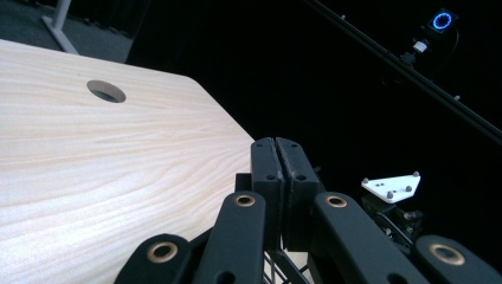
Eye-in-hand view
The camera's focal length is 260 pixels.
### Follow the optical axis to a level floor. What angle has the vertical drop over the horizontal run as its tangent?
23 deg.

